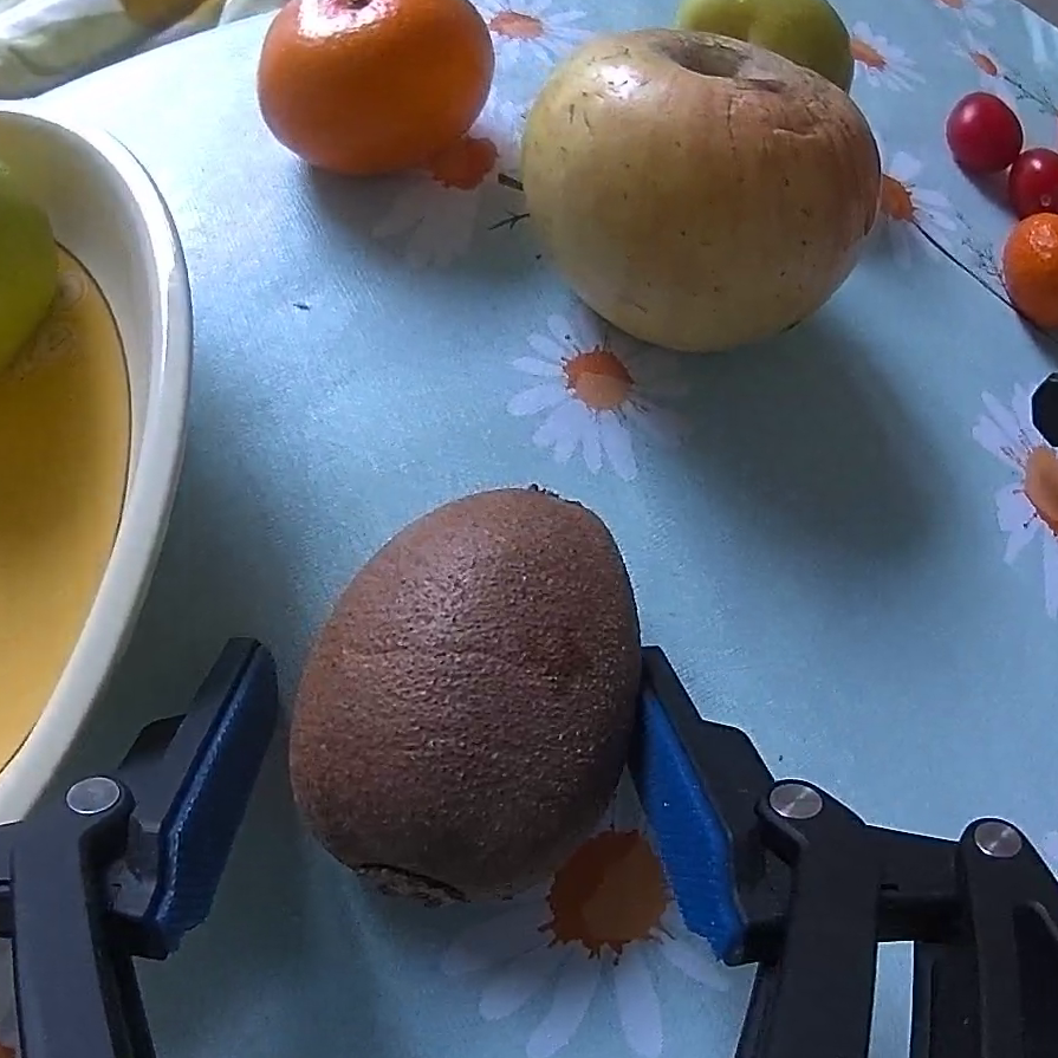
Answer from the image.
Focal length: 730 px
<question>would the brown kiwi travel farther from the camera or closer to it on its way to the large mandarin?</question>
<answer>farther</answer>
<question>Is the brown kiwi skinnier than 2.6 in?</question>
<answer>yes</answer>
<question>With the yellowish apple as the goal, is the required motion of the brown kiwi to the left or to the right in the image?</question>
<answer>right</answer>
